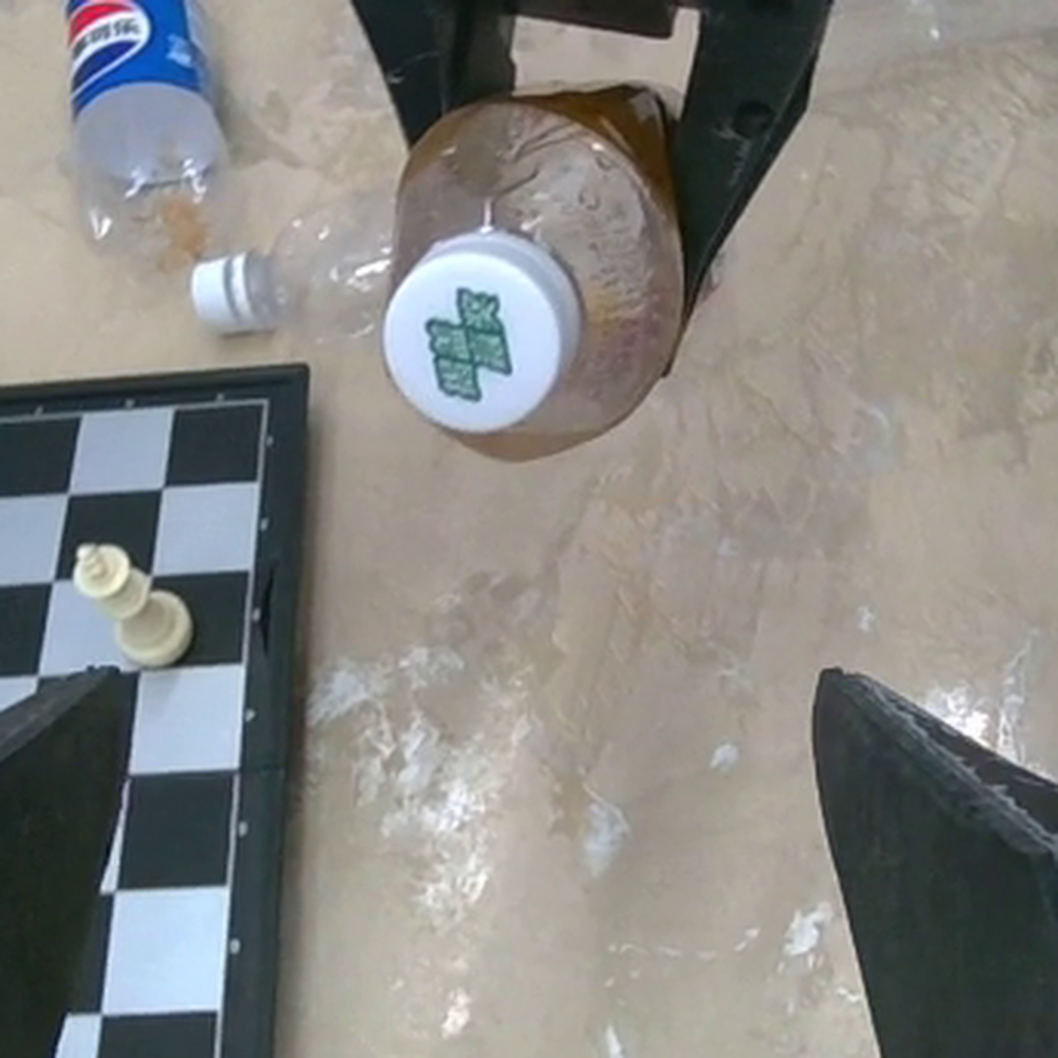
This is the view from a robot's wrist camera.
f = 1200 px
**Question:** Towing the white cap located at x=483, y=326 and the bottle located at x=148, y=151 away from the lens together, is the bottle located at x=148, y=151 the trailing one?
**Answer:** no

**Question:** From the camera's viewpoint, would 'go left of the white cap located at x=483, y=326' be a good hint for finding the bottle located at x=148, y=151?
**Answer:** yes

**Question:** If this were one lens of a stereo pair, which would show the smaller disparity between left and right images: the white cap located at x=483, y=326 or the bottle located at x=148, y=151?
**Answer:** the bottle

**Question:** If a line-scan sensor read this frame column by column starting from the left edge, which would it capture first, the white cap located at x=483, y=326 or the bottle located at x=148, y=151?
**Answer:** the bottle

